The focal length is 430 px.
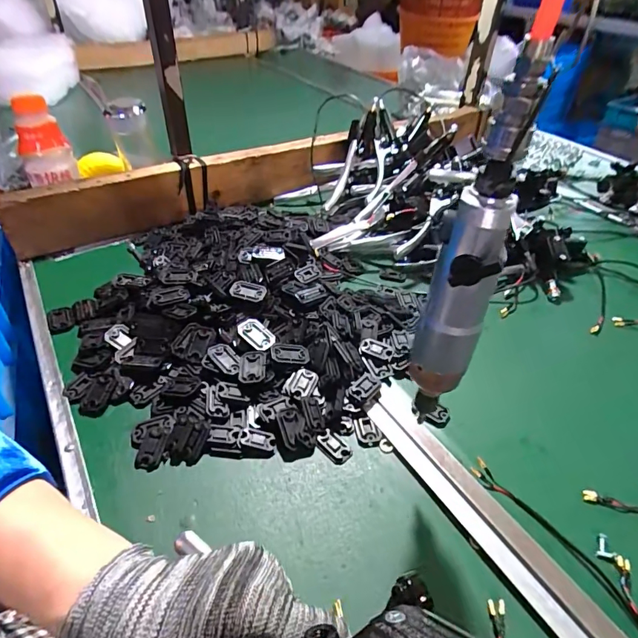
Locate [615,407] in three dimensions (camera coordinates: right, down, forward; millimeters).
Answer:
(313, 93, 456)

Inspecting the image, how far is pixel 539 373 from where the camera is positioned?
491 millimetres

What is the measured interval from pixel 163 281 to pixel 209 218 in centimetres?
16.0

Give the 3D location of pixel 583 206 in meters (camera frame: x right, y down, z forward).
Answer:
(0.491, -0.209, 0.802)

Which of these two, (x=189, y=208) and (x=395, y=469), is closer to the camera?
(x=395, y=469)

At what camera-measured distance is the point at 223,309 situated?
49.4 cm

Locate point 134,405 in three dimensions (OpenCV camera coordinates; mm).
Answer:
(-186, 87, 436)

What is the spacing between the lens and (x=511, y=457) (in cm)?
41.2

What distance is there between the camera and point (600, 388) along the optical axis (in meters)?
0.475

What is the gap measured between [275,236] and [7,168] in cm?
54.9

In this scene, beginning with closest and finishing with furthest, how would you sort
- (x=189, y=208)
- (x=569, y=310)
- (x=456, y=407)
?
(x=456, y=407)
(x=569, y=310)
(x=189, y=208)

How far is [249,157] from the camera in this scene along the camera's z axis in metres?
0.709

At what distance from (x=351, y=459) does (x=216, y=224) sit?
1.314ft

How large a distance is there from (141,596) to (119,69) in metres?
1.956

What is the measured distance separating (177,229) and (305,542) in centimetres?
49.3

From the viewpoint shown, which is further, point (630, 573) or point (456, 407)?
point (456, 407)

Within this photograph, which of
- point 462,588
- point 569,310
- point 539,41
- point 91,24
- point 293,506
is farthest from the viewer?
point 91,24

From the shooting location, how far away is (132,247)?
2.144 ft

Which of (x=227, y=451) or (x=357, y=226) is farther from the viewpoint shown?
(x=357, y=226)

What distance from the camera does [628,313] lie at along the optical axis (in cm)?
57.0

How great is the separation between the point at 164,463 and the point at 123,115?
490 mm

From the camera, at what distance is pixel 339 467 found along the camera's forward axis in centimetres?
39.5

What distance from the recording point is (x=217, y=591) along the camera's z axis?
0.199 meters
